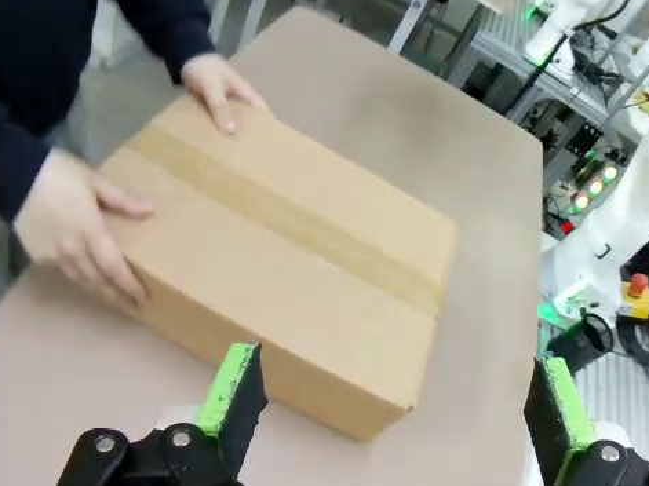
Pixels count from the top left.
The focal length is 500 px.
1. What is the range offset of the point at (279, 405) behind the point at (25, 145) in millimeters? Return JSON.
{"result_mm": 112}
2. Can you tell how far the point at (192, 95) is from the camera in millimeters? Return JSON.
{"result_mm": 541}
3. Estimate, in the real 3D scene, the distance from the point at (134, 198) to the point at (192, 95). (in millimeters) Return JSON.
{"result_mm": 177}
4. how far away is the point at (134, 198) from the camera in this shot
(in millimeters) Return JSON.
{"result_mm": 421}
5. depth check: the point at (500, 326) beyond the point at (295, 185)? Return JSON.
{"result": true}
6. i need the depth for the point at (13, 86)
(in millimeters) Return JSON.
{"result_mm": 492}
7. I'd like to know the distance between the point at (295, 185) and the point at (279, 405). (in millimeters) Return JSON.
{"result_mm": 224}
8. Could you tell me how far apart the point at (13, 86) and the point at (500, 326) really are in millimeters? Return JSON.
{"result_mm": 690}
